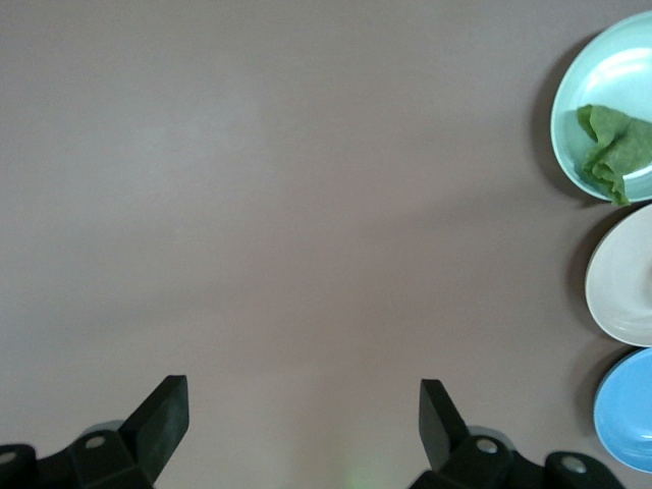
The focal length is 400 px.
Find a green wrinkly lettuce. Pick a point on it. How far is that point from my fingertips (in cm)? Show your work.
Where the fingertips would meet: pixel (304, 398), depth: about 16.4 cm
Green wrinkly lettuce: pixel (621, 152), depth: about 45.3 cm
Ahead = object depth - fingertip depth = 45.3 - 16.4 = 28.9 cm
Right of the fingertips: about 34.9 cm
Down from the fingertips: about -17.4 cm
Straight-line distance = sqrt(ahead^2 + right^2 + down^2) = sqrt(28.9^2 + 34.9^2 + (-17.4)^2) = 48.5 cm
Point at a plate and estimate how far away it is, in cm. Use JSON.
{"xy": [623, 399], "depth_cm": 55.9}
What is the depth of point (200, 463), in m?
0.624
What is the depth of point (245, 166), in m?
0.491
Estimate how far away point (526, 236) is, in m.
0.505
